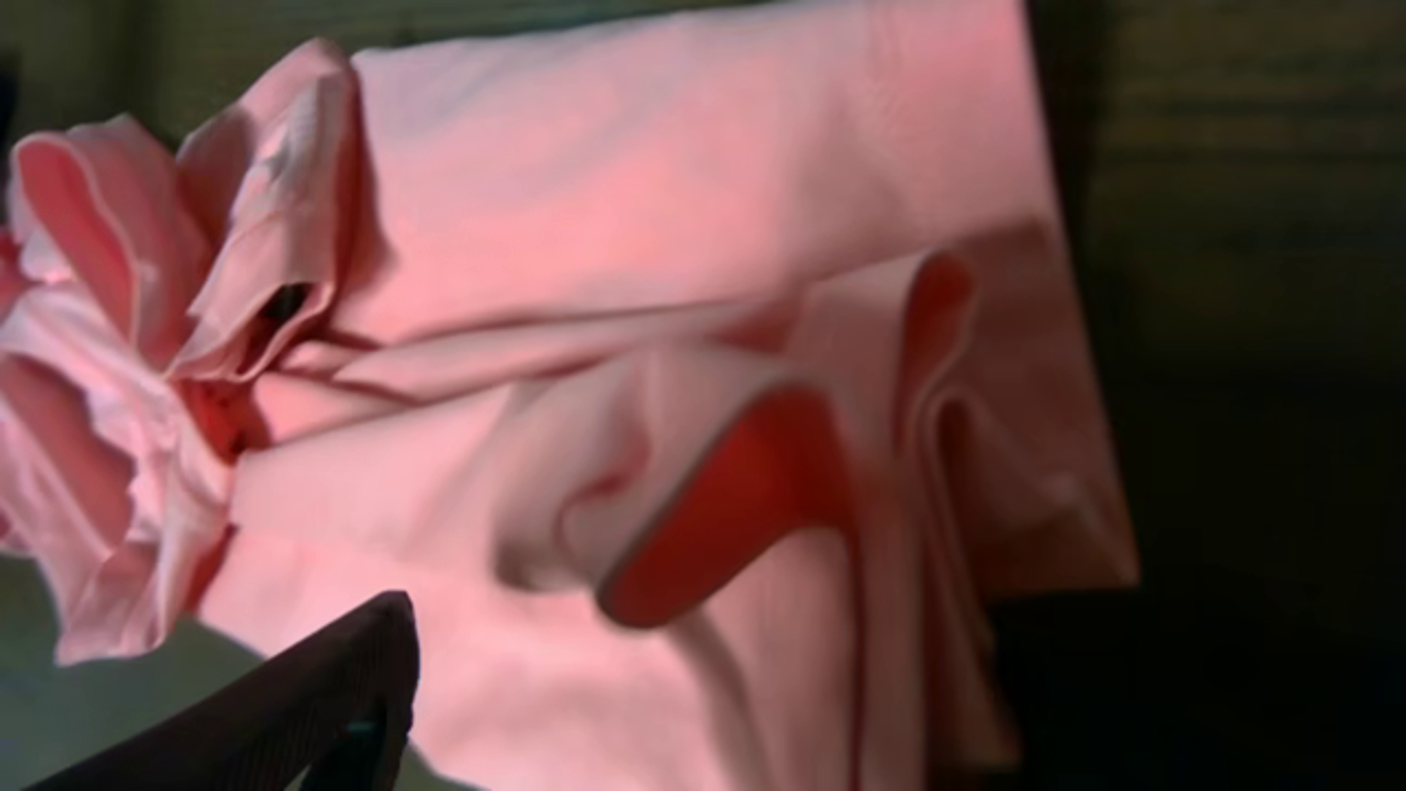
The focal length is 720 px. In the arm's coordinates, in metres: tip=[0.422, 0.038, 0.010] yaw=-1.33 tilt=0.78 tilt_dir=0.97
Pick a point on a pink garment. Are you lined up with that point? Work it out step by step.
Pink garment: at (763, 154)
Where the gripper would land, going straight down: (766, 629)
Offset right in the image ~ -0.001 m
Offset up in the image ~ 0.077 m
Image right, in the arm's axes = (cos(yaw), sin(yaw)) = (cos(-1.33), sin(-1.33)) = (0.238, -0.971)
Image up, in the arm's axes = (-sin(yaw), cos(yaw)) = (0.971, 0.238)
Move = offset right * image right + offset up * image up = -0.001 * (0.238, -0.971) + 0.077 * (0.971, 0.238) = (0.075, 0.019) m
New position = tip + move = (0.422, 0.038) + (0.075, 0.019) = (0.497, 0.057) m
Distance to move = sqrt(0.075**2 + 0.019**2) = 0.077 m
Lined up (within 0.02 m)? 0.077 >= 0.02, so no
